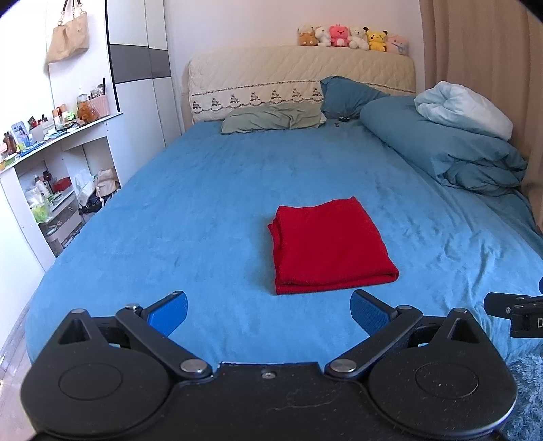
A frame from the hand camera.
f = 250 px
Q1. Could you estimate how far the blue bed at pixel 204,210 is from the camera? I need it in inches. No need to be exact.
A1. The blue bed at pixel 204,210 sits about 27 inches away.

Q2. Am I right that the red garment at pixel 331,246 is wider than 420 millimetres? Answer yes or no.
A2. No.

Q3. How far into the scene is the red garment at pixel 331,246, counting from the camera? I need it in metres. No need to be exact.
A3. Around 0.50 metres.

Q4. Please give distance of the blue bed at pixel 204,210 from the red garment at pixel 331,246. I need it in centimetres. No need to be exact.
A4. I'd say 37 centimetres.

